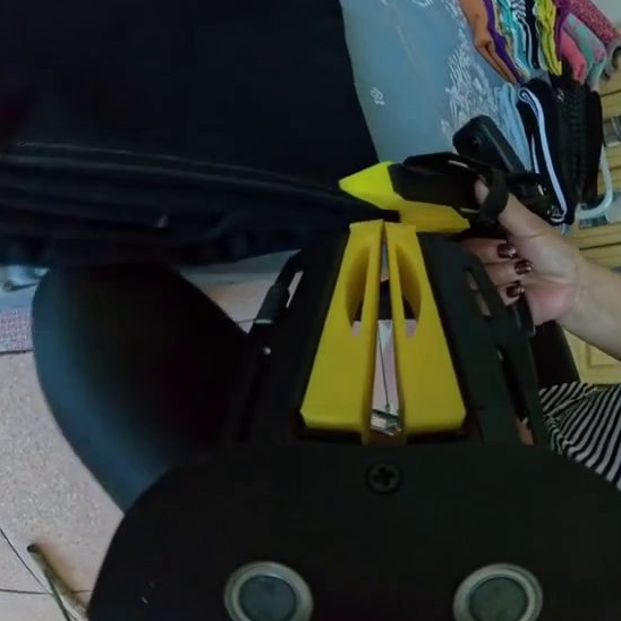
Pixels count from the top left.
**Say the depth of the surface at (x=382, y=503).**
0.052 m

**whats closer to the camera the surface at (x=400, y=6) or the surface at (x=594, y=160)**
the surface at (x=400, y=6)

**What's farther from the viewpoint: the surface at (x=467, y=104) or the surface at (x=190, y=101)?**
the surface at (x=467, y=104)

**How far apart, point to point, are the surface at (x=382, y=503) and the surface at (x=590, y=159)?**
1.815 m

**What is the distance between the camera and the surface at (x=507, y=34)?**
0.708 m

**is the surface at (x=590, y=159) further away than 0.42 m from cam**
yes

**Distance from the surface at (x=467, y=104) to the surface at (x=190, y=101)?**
0.798 m

